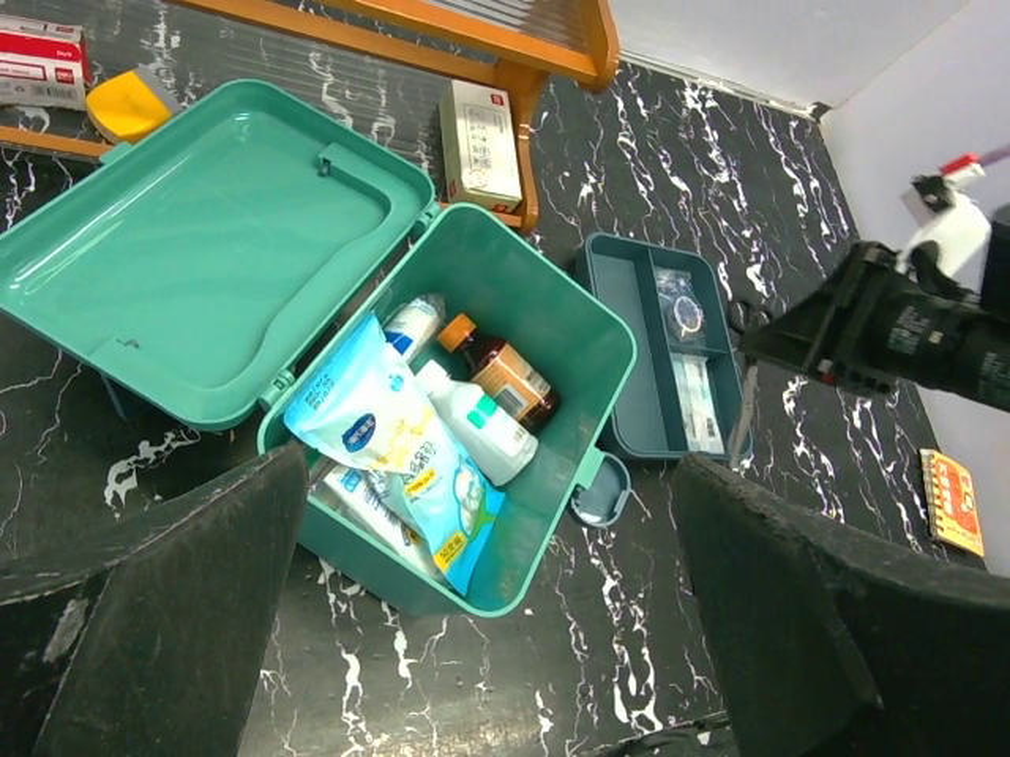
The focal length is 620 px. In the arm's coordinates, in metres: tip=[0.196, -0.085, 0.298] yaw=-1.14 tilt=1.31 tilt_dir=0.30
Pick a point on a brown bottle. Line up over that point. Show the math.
Brown bottle: pixel (499, 369)
Going straight down, the gripper lands at: (289, 574)
Offset right in the picture ≈ 0.122 m
Offset up in the picture ≈ 0.145 m
Picture right, in the arm's axes = (cos(yaw), sin(yaw)) = (cos(-1.14), sin(-1.14)) = (0.418, -0.909)
Picture up, in the arm's axes = (-sin(yaw), cos(yaw)) = (0.909, 0.418)
Move = offset right × picture right + offset up × picture up = 0.122 × (0.418, -0.909) + 0.145 × (0.909, 0.418) = (0.183, -0.050) m
Target = tip + move = (0.196, -0.085) + (0.183, -0.050) = (0.379, -0.135) m
Distance to move = √(0.183² + (-0.050)²) = 0.190 m
Lined up already (within 0.02 m)? 0.190 ≥ 0.02, so no
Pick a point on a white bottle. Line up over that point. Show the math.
White bottle: pixel (499, 445)
Going straight down, the gripper lands at: (289, 574)
Offset right in the picture ≈ 0.122 m
Offset up in the picture ≈ 0.088 m
Picture right, in the arm's axes = (cos(yaw), sin(yaw)) = (cos(-1.14), sin(-1.14)) = (0.418, -0.909)
Picture up, in the arm's axes = (-sin(yaw), cos(yaw)) = (0.909, 0.418)
Move = offset right × picture right + offset up × picture up = 0.122 × (0.418, -0.909) + 0.088 × (0.909, 0.418) = (0.131, -0.074) m
Target = tip + move = (0.196, -0.085) + (0.131, -0.074) = (0.327, -0.159) m
Distance to move = √(0.131² + (-0.074)²) = 0.150 m
Lined up already (within 0.02 m)? 0.150 ≥ 0.02, so no
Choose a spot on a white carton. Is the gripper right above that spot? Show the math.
White carton: pixel (478, 141)
Going straight down, the gripper lands at: (289, 574)
Offset right in the picture ≈ 0.102 m
Offset up in the picture ≈ 0.358 m
Picture right, in the arm's axes = (cos(yaw), sin(yaw)) = (cos(-1.14), sin(-1.14)) = (0.418, -0.909)
Picture up, in the arm's axes = (-sin(yaw), cos(yaw)) = (0.909, 0.418)
Move = offset right × picture right + offset up × picture up = 0.102 × (0.418, -0.909) + 0.358 × (0.909, 0.418) = (0.368, 0.057) m
Target = tip + move = (0.196, -0.085) + (0.368, 0.057) = (0.564, -0.028) m
Distance to move = √(0.368² + 0.057²) = 0.372 m
Lined up (within 0.02 m)? 0.372 ≥ 0.02, so no
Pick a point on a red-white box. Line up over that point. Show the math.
Red-white box: pixel (43, 55)
Going straight down, the gripper lands at: (289, 574)
Offset right in the picture ≈ -0.203 m
Offset up in the picture ≈ 0.308 m
Picture right, in the arm's axes = (cos(yaw), sin(yaw)) = (cos(-1.14), sin(-1.14)) = (0.418, -0.909)
Picture up, in the arm's axes = (-sin(yaw), cos(yaw)) = (0.909, 0.418)
Move = offset right × picture right + offset up × picture up = -0.203 × (0.418, -0.909) + 0.308 × (0.909, 0.418) = (0.195, 0.313) m
Target = tip + move = (0.196, -0.085) + (0.195, 0.313) = (0.391, 0.228) m
Distance to move = √(0.195² + 0.313²) = 0.369 m
Lined up already (within 0.02 m)? 0.369 ≥ 0.02, so no
